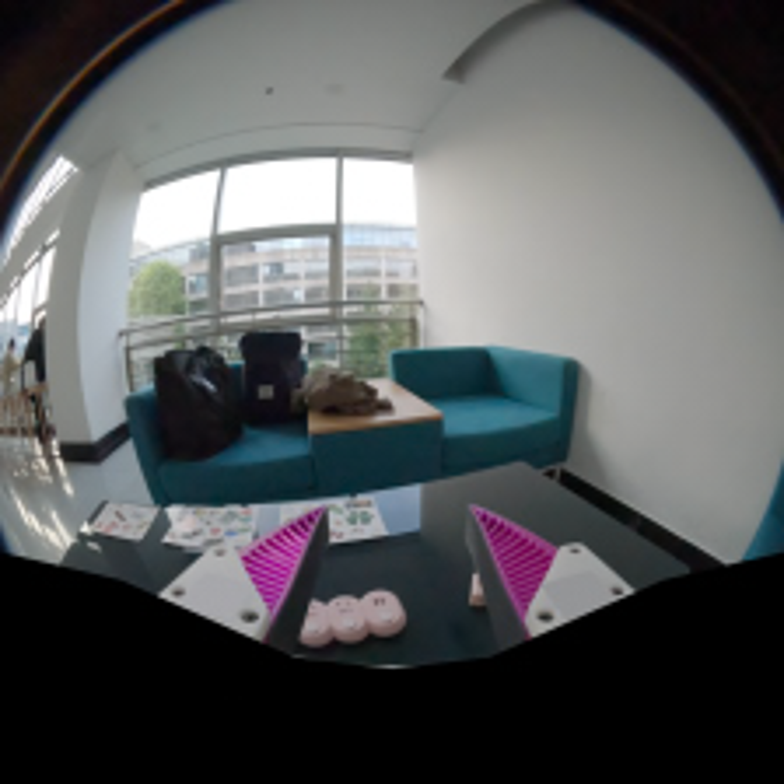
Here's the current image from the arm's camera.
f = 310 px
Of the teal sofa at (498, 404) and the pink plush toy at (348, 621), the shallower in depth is the pink plush toy.
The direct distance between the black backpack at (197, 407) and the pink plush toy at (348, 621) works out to 87.0 centimetres.
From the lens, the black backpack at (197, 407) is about 88.1 centimetres away.
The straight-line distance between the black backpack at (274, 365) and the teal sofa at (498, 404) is 108.3 centimetres.
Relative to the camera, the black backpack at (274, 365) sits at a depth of 130.3 centimetres.
